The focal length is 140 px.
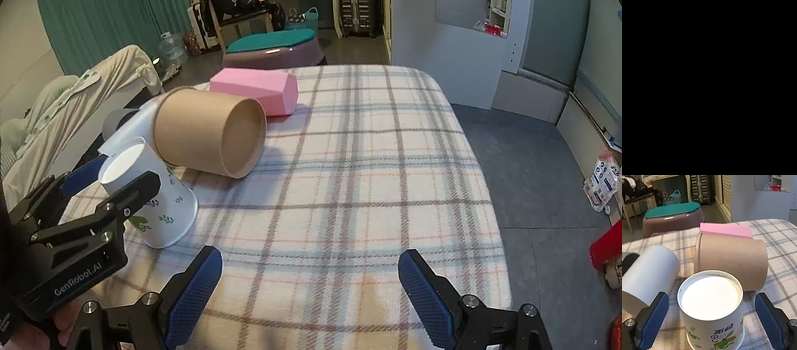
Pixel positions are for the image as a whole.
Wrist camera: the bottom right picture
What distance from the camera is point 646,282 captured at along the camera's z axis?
0.155m

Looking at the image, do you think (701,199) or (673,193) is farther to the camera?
(701,199)

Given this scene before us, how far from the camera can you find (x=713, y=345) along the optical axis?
0.116 metres

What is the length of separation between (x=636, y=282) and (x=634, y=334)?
0.308ft

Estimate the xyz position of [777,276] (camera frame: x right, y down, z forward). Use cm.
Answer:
(11.7, 2.4, 22.3)

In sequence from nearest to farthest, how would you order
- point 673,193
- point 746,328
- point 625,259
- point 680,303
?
point 680,303 → point 746,328 → point 625,259 → point 673,193

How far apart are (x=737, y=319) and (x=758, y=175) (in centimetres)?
120.1

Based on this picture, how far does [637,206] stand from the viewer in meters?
2.104

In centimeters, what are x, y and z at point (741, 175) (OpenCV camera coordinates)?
(25.8, -69.4, 96.1)

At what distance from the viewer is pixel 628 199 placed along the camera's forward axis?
57.70 inches

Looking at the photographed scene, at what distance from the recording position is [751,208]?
3.776 ft

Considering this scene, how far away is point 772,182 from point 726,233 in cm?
310.2

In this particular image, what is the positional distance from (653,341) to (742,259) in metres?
0.127

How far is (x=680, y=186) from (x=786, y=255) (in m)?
2.368

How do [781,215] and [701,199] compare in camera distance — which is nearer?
[781,215]

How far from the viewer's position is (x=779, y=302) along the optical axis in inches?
7.18

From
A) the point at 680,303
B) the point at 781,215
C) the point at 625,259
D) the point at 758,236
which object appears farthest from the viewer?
the point at 781,215

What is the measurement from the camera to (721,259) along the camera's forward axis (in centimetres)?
16.1

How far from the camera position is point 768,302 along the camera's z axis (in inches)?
3.69

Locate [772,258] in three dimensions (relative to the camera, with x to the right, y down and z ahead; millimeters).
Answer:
(124, -8, 260)

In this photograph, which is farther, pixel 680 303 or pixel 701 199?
pixel 701 199

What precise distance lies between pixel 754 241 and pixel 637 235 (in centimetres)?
177.6

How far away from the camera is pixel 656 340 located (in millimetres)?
155
